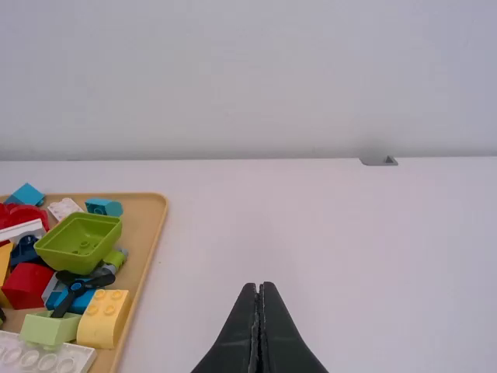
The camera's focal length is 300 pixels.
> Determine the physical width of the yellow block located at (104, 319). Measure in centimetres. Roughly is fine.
4 cm.
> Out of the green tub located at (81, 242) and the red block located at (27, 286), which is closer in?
The red block.
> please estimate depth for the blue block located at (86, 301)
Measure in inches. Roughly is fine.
11 in.
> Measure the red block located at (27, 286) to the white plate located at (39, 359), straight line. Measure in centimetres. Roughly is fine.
8 cm.
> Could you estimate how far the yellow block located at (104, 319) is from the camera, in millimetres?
266 mm.
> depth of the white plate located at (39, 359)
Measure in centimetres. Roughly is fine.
24 cm.
